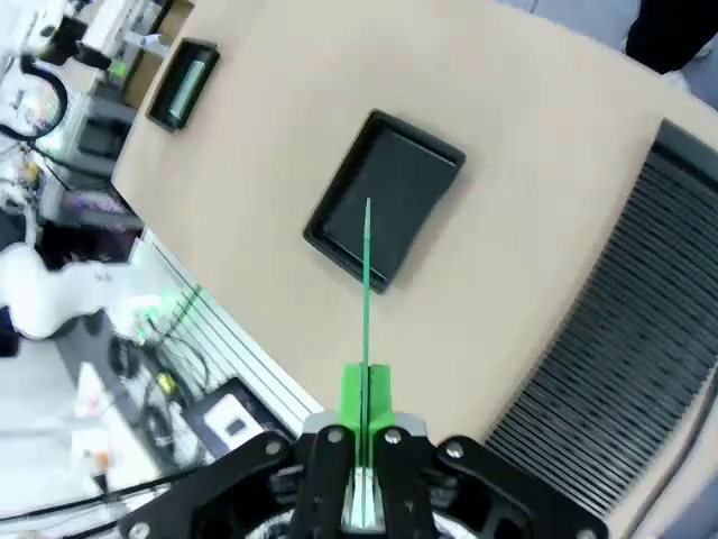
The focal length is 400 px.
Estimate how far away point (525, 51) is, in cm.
40.7
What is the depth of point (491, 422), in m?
0.425
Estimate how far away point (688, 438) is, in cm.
30.9
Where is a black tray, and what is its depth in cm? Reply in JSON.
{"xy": [397, 165], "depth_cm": 48.7}
